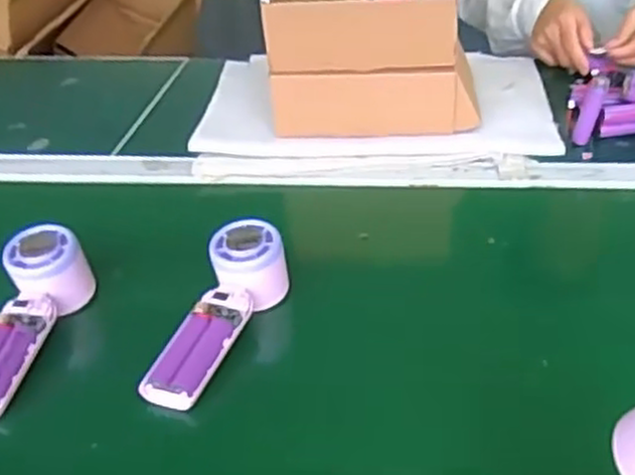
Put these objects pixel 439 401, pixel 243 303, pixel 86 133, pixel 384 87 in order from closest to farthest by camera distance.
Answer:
pixel 243 303 < pixel 384 87 < pixel 86 133 < pixel 439 401

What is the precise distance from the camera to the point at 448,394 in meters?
0.987

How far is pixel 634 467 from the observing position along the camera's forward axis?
340 mm

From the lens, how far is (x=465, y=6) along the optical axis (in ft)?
3.809

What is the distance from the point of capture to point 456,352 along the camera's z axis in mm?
980

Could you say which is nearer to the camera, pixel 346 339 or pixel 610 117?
pixel 610 117

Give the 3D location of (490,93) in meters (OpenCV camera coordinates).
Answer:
(0.204, -0.168, 0.878)

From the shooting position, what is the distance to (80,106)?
94.4 centimetres

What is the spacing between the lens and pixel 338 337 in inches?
39.16

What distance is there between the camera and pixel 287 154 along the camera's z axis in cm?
80.7

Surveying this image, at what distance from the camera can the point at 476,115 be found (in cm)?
80.9

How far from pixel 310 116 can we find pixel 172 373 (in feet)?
1.210

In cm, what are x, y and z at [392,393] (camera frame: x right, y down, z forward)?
(10.4, 21.6, 99.8)

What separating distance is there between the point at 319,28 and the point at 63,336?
15.03 inches

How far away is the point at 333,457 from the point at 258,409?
0.126 metres

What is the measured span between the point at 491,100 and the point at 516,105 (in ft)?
0.097

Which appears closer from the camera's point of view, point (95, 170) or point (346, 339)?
point (95, 170)

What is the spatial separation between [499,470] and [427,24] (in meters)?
0.578

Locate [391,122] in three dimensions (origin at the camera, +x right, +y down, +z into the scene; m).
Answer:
(0.081, -0.121, 0.801)

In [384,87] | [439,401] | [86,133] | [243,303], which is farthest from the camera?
[439,401]

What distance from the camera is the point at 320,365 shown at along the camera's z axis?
0.997 metres

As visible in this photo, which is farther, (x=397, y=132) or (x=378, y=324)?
(x=378, y=324)

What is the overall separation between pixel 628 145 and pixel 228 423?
58.5cm
